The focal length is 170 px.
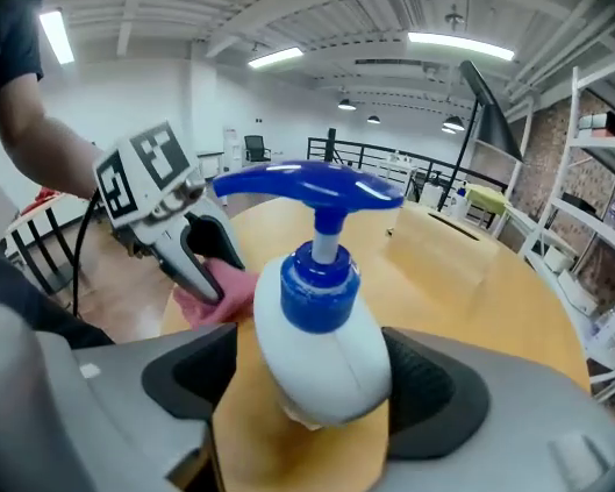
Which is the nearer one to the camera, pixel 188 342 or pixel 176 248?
pixel 188 342

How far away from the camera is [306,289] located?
0.062m

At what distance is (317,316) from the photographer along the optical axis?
62mm

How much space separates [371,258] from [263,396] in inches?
11.68

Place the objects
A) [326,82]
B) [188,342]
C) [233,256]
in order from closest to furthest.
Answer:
[188,342], [233,256], [326,82]

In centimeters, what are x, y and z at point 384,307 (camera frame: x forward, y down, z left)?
(24.3, 9.3, -11.4)

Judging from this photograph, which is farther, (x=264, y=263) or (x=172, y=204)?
(x=264, y=263)

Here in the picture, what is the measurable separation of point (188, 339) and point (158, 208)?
0.460 feet

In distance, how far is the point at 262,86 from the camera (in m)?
3.197

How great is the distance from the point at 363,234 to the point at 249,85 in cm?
466.4

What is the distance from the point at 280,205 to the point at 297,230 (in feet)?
0.598

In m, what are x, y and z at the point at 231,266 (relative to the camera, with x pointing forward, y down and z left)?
(0.225, 0.028, 0.102)

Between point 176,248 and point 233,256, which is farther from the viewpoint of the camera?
point 233,256

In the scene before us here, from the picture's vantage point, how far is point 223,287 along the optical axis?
7.30 inches

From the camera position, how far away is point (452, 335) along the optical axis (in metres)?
0.195

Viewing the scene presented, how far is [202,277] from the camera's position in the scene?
0.171 meters

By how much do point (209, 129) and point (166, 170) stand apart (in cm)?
396.3

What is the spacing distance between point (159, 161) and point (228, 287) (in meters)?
0.145

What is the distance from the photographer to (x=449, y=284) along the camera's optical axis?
0.923 ft

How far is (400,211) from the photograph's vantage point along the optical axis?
0.392m

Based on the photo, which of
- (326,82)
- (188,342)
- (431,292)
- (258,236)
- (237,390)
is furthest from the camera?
(326,82)

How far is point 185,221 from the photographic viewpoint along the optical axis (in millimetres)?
171

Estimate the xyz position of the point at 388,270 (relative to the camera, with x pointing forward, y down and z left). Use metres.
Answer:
(0.316, 0.047, -0.155)
